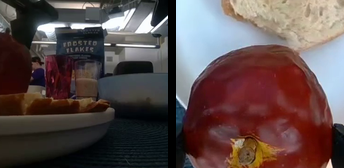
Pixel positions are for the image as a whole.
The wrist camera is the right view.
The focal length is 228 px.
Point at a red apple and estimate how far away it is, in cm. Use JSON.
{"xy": [257, 119], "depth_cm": 8.4}
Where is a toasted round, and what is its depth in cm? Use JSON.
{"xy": [309, 0], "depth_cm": 13.9}
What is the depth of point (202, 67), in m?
0.18
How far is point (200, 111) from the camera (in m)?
0.09
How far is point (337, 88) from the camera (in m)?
0.17
